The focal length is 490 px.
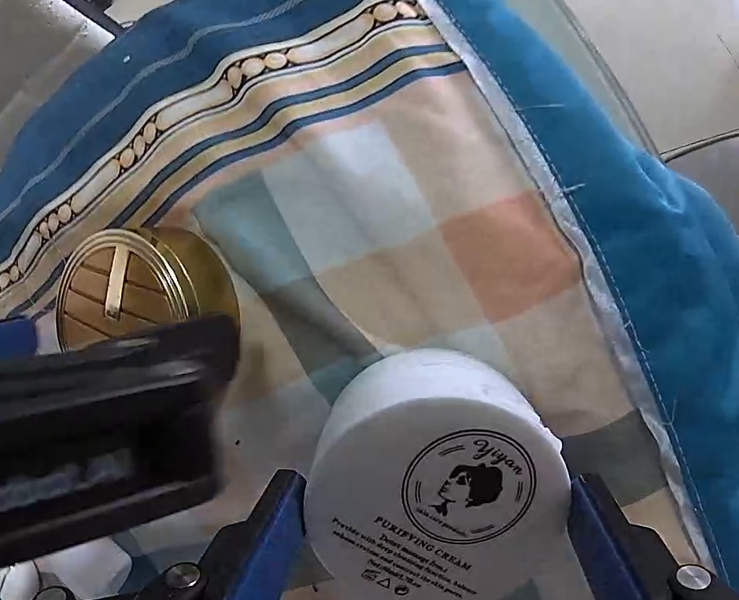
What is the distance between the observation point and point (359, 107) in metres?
0.13

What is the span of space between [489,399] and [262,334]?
7.7 centimetres

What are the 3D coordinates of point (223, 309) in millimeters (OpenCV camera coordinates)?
(-43, 2, 139)

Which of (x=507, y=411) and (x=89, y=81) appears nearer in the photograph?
(x=507, y=411)

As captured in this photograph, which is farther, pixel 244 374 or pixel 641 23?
pixel 641 23

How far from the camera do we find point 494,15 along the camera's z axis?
12.7cm

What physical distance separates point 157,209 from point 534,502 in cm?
14.2

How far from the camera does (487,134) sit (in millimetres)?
125

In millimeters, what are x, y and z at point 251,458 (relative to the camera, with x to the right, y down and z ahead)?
(-41, 52, 153)

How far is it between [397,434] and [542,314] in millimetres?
55

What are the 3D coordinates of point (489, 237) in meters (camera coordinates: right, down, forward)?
(0.031, -0.017, 0.126)

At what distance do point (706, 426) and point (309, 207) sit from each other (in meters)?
0.13

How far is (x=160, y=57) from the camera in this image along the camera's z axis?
150mm

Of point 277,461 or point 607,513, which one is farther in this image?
point 277,461

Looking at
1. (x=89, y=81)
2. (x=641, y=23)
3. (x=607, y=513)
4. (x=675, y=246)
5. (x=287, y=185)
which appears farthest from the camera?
(x=641, y=23)

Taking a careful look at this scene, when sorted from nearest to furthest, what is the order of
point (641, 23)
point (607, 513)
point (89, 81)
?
point (607, 513) < point (89, 81) < point (641, 23)

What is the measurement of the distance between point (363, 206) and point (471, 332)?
0.150 feet

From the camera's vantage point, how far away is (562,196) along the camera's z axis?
12.1 cm

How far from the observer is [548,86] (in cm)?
12.2

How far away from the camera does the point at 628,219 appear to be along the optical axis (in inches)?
4.59

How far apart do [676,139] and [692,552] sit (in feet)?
3.02

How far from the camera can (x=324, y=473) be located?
98 mm

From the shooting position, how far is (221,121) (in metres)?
0.14
